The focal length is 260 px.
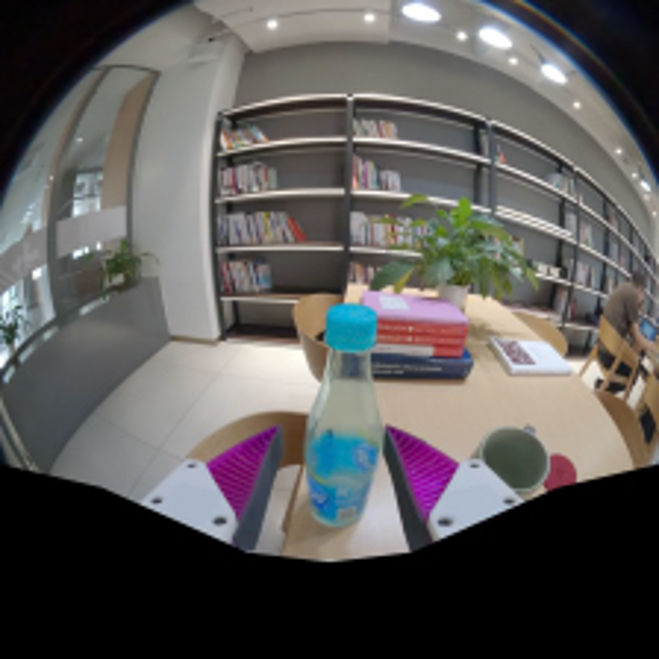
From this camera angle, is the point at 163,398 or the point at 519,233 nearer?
the point at 163,398

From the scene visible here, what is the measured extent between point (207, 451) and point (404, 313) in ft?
1.333

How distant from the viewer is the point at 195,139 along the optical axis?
1387 mm

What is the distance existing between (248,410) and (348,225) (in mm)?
1354

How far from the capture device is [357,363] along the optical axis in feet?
0.495

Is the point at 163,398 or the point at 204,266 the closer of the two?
the point at 163,398

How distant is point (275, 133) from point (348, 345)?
2.277 m

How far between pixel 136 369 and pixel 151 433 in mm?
870

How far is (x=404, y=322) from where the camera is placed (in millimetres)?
442

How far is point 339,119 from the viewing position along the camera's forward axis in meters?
1.545

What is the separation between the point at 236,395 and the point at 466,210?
1.532m

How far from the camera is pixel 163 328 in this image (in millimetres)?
2040

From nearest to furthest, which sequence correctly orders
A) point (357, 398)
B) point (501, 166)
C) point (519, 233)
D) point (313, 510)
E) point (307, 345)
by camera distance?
point (357, 398) < point (313, 510) < point (307, 345) < point (501, 166) < point (519, 233)

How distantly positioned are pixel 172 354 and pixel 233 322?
2.307ft

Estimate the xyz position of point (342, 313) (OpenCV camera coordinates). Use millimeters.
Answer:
(7, -9, 147)

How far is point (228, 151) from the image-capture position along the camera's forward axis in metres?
1.515

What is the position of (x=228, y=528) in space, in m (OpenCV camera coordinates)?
(-0.037, 0.072, 0.065)

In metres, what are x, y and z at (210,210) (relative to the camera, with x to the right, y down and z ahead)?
(-0.954, -0.937, 1.724)

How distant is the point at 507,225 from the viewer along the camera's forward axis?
1689mm

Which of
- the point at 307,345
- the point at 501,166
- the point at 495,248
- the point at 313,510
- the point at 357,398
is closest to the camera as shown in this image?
the point at 357,398

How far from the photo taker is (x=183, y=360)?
6.051 feet

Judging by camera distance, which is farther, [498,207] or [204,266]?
[204,266]

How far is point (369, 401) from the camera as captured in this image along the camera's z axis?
0.532 feet
